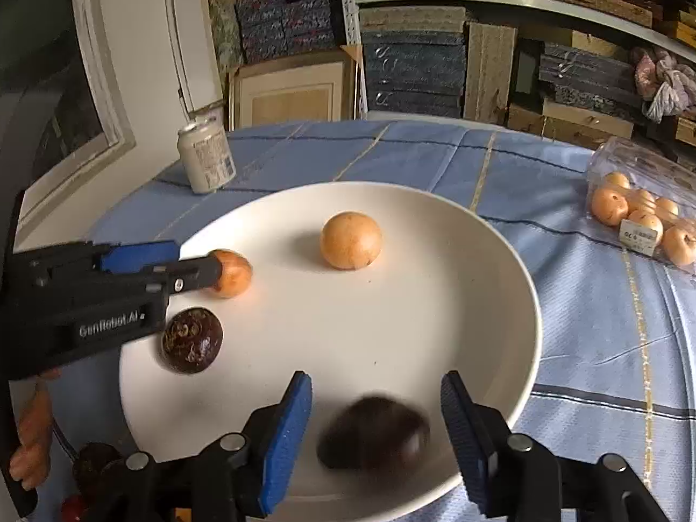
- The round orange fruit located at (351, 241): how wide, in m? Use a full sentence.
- Side to side, the width of the round orange fruit located at (351, 241) is about 0.044m.
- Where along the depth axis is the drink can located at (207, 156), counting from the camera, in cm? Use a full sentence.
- The camera sees the drink can located at (207, 156) at a depth of 33.7cm.
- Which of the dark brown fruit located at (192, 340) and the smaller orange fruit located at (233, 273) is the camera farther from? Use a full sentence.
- Given the dark brown fruit located at (192, 340) and the smaller orange fruit located at (233, 273), the farther one from the lens is the smaller orange fruit.
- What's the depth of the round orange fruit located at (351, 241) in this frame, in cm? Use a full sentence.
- The round orange fruit located at (351, 241) is at a depth of 21.9cm.
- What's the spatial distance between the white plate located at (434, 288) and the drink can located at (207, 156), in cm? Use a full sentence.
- As the crow flies, the white plate located at (434, 288) to the drink can located at (207, 156) is 31.7cm.
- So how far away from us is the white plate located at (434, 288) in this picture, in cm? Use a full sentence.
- The white plate located at (434, 288) lies at roughly 21.6cm from the camera.
